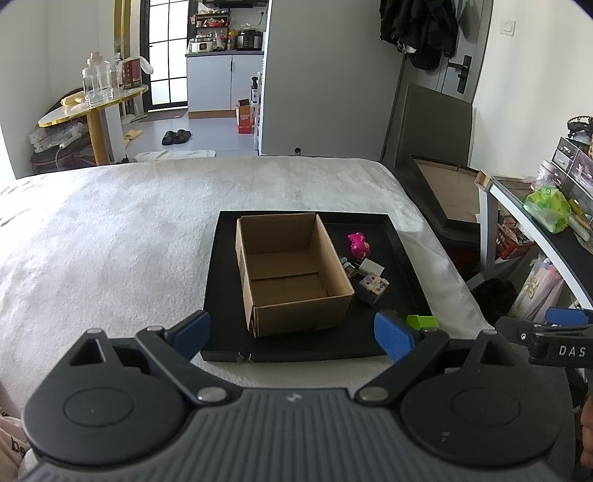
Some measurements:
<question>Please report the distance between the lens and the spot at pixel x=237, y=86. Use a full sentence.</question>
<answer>The spot at pixel x=237, y=86 has a depth from the camera of 245.9 cm.</answer>
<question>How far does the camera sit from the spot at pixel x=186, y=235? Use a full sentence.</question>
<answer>The range from the camera to the spot at pixel x=186, y=235 is 58.3 cm.</answer>
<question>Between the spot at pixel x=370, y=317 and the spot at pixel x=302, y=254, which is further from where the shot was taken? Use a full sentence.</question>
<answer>From the camera's viewpoint, the farther of the spot at pixel x=302, y=254 and the spot at pixel x=370, y=317 is the spot at pixel x=302, y=254.</answer>
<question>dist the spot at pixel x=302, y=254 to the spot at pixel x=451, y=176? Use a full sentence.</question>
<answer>A straight line from the spot at pixel x=302, y=254 to the spot at pixel x=451, y=176 would be 72.6 cm long.</answer>
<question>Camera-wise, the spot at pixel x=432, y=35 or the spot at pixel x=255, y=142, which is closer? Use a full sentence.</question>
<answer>Checking the spot at pixel x=432, y=35 against the spot at pixel x=255, y=142, the one with less depth is the spot at pixel x=432, y=35.</answer>
